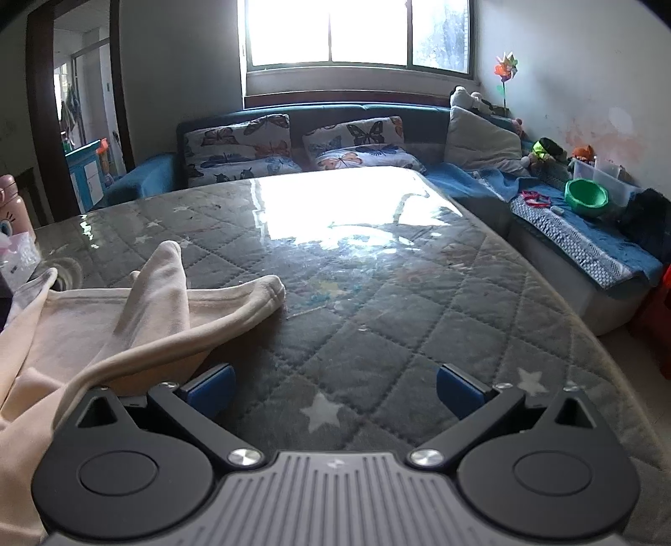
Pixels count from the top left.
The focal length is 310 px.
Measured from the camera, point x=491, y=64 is 1.9 metres away.
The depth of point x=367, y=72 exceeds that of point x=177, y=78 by 0.7 metres.
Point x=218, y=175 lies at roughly 1.4 metres from the camera.
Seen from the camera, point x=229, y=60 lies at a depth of 1.4 metres.
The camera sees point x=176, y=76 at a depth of 1.4 metres.
